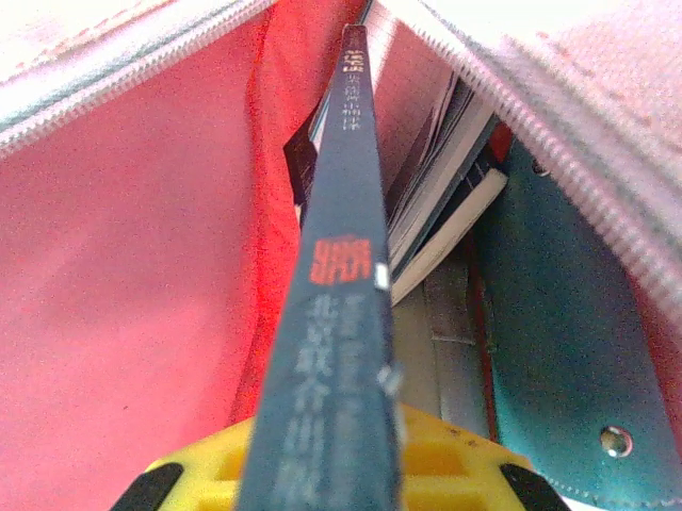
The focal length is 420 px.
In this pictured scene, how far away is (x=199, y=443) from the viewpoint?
70 mm

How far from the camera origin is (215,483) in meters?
0.06

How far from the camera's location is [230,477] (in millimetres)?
61

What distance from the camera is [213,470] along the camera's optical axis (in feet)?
0.20

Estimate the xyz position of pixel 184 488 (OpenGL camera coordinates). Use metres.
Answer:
(-0.022, -0.032, -0.058)

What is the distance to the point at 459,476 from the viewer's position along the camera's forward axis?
6.0 centimetres

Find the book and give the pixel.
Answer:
(341, 266)

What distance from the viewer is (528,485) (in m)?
0.06

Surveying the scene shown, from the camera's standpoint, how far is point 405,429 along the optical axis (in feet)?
0.24

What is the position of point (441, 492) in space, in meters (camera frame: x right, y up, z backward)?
(0.014, -0.032, -0.057)

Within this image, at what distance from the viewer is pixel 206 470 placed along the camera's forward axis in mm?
62

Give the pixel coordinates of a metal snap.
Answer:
(615,442)
